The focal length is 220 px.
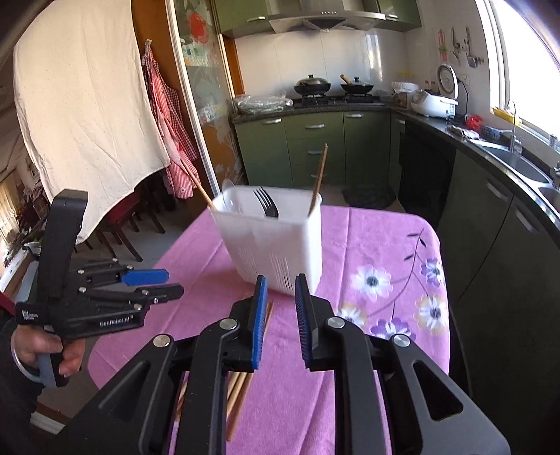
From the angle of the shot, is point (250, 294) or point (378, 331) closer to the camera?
point (378, 331)

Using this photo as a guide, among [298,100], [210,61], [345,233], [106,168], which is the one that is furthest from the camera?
[298,100]

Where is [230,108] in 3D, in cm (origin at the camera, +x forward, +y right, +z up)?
(159.2, -40.6, 103.8)

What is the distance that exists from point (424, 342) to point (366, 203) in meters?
1.626

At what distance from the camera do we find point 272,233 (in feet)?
0.822

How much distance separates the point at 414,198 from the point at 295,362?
4.582 ft

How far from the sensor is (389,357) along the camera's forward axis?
63 mm

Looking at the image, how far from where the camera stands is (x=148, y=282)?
213mm

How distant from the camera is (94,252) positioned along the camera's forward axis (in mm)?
1837

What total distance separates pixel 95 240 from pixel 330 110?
3012 millimetres

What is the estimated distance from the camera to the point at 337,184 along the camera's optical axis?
1866 mm

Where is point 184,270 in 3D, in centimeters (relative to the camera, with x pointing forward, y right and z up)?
(42.2, -19.8, -8.4)

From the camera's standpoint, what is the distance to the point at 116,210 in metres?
1.382

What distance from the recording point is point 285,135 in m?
1.628

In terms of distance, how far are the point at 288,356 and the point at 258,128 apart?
168.7cm

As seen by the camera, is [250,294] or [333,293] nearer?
[333,293]

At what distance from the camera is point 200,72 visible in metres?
1.083
